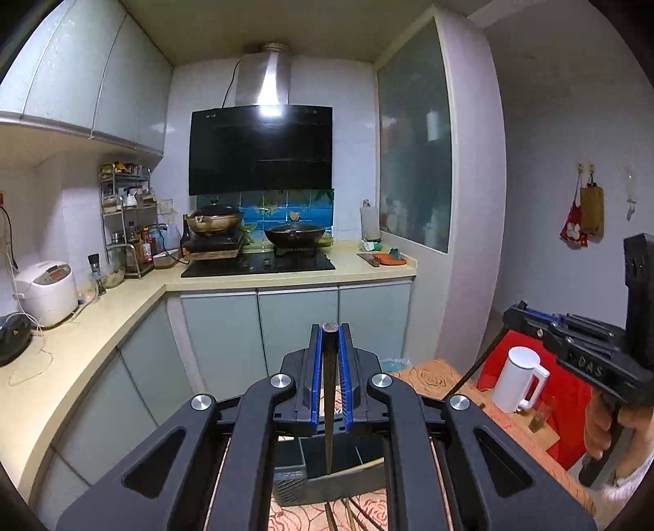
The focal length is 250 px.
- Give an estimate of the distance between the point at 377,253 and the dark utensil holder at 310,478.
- 123.3 cm
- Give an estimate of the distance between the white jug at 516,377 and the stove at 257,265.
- 122.5 cm
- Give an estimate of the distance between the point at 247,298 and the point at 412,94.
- 131.2 cm
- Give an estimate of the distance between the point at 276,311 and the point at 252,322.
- 12.7 cm
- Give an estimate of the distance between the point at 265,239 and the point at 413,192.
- 94.2 cm
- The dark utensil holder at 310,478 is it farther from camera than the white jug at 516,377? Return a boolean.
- false
